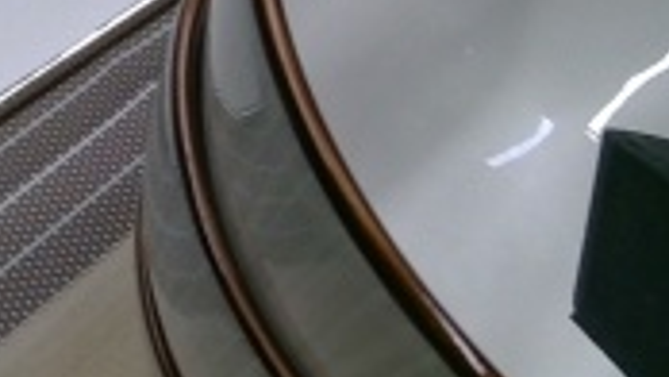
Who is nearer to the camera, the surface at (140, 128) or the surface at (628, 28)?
The surface at (628, 28).
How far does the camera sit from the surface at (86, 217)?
0.194m.
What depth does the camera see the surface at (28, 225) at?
0.190m.
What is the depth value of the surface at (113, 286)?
0.188m.
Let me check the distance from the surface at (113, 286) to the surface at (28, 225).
0.025m.
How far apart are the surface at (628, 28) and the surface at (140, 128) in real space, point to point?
0.113m.
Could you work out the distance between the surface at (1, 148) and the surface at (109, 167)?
0.027m.
